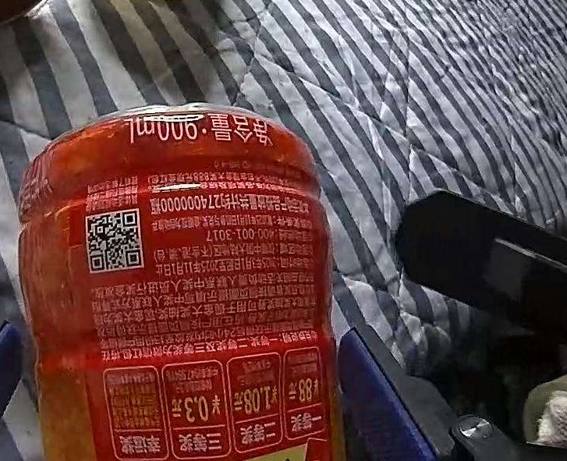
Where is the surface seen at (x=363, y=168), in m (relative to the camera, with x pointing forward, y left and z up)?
(0.254, -0.043, 0.032)

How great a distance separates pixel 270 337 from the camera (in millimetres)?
102

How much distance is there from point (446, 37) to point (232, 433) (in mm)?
392

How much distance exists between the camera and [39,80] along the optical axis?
0.584ft

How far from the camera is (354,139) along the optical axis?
259mm

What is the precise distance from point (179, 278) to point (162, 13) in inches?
7.36

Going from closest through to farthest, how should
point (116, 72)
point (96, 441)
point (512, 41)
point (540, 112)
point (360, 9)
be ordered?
1. point (96, 441)
2. point (116, 72)
3. point (360, 9)
4. point (540, 112)
5. point (512, 41)

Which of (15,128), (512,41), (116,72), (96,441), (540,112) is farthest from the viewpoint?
(512,41)

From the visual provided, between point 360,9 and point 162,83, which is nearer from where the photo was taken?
point 162,83

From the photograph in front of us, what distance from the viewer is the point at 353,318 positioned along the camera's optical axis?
0.22 m

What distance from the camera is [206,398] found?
9.3 centimetres

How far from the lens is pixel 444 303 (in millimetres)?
250

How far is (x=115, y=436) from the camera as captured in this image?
0.09 meters

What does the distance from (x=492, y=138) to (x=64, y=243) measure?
32.8 centimetres

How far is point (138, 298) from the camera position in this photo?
0.308 ft

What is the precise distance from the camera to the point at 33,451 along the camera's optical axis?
130 millimetres

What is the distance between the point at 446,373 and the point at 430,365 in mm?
14

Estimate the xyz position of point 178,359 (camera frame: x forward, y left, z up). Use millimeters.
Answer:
(93, 20, -26)

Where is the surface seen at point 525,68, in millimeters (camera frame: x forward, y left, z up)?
(456, -272, 165)

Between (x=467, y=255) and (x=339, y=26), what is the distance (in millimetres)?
244

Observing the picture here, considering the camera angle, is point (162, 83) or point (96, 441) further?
point (162, 83)

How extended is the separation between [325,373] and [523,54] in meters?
0.50

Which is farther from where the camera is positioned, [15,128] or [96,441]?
[15,128]
